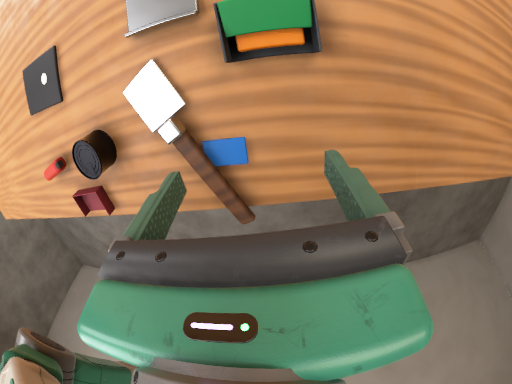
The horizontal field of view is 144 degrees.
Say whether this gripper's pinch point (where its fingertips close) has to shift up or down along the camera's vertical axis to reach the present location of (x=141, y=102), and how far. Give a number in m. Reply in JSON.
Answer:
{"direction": "up", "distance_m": 0.107}

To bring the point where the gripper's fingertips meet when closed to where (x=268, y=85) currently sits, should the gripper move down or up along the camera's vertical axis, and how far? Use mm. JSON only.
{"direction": "up", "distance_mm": 111}

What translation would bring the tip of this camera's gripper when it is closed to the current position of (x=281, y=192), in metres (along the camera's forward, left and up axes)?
(0.157, -0.042, -0.016)

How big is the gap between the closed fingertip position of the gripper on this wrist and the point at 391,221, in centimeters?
10.4

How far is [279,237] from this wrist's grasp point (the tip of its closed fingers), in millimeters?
93

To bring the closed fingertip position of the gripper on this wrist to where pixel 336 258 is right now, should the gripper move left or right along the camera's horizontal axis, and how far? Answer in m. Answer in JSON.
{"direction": "right", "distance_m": 0.027}

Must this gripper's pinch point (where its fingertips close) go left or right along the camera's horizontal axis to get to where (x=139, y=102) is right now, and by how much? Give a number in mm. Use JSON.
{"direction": "left", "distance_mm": 156}

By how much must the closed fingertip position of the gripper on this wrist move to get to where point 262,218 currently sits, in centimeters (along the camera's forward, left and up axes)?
(125.2, -4.9, -19.9)

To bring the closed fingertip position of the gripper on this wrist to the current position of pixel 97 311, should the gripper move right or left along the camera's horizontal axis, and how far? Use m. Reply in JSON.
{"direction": "left", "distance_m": 0.048}

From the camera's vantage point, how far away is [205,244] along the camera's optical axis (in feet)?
0.22

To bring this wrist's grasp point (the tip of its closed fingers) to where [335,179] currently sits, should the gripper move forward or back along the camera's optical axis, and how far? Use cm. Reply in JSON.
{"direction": "back", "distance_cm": 2.9}

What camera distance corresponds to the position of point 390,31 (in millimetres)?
156

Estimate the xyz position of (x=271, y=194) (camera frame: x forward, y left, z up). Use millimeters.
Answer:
(312, -24, -4)

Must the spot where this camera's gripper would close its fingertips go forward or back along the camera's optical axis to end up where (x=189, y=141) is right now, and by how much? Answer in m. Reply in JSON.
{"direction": "forward", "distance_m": 0.098}

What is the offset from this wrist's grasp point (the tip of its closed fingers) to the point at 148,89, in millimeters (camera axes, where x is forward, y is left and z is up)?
(66, 137, 119)

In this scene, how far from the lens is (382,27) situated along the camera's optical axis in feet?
0.51

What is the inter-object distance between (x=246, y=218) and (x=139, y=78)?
26.0 cm

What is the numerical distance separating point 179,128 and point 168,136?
1.9 centimetres

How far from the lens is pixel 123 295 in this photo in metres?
0.05
